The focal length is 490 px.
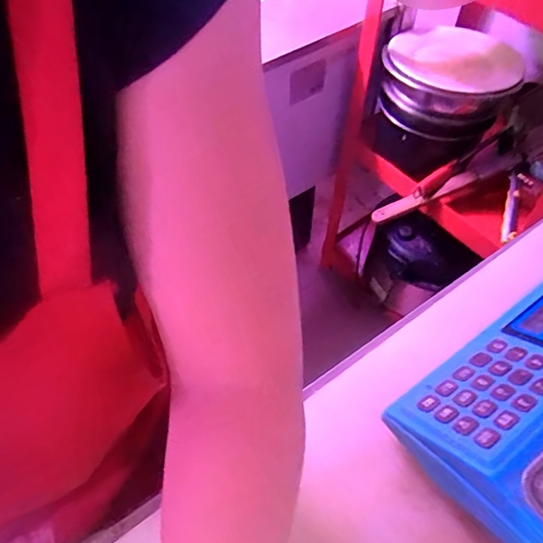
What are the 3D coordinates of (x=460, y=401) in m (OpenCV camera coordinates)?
(0.159, 0.109, 0.412)

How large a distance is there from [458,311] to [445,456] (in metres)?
0.514

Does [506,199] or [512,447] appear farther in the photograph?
[506,199]

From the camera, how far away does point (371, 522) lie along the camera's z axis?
412 mm

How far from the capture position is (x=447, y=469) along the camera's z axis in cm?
39.1

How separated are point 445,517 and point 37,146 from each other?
418mm

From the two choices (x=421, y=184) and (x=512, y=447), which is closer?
(x=512, y=447)

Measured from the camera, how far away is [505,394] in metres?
0.403

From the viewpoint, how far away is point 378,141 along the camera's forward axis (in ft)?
3.508

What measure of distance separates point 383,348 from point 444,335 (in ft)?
0.440

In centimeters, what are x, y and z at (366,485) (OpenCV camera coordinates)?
(8.3, 18.8, 42.9)

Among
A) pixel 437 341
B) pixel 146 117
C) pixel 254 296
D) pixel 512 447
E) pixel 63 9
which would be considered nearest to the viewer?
pixel 63 9

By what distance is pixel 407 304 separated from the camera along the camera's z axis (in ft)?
4.074

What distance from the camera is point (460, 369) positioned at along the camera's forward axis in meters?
0.437

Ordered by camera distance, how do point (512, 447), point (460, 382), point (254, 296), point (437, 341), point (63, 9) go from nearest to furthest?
point (63, 9) → point (254, 296) → point (512, 447) → point (460, 382) → point (437, 341)

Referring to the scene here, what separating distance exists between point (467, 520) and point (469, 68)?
2.680 feet

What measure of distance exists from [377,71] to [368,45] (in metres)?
0.199

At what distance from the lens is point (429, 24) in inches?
40.36

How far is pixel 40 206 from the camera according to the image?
7.18 inches

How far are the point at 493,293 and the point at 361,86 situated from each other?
472mm

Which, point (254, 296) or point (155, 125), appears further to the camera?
point (254, 296)

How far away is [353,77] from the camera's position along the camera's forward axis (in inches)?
39.14

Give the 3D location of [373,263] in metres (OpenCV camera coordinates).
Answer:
(0.262, -0.021, 1.253)
